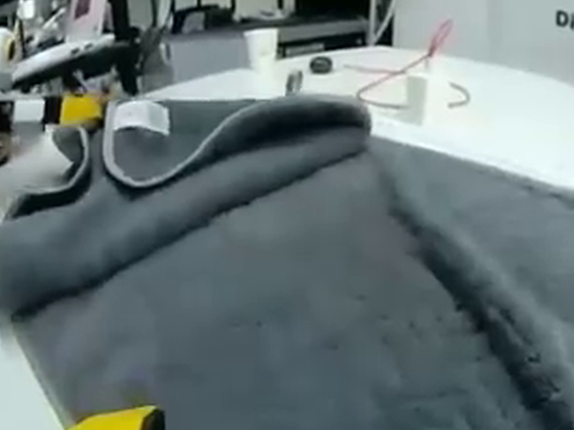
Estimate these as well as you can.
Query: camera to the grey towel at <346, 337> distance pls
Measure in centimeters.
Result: 17.0 centimeters
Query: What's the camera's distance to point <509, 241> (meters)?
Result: 0.213 meters
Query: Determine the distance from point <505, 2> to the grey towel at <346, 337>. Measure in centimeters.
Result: 261.4 centimeters
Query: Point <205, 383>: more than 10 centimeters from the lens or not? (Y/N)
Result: Y
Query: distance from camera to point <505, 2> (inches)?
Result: 77.0 inches
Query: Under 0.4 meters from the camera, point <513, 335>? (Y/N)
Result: Y
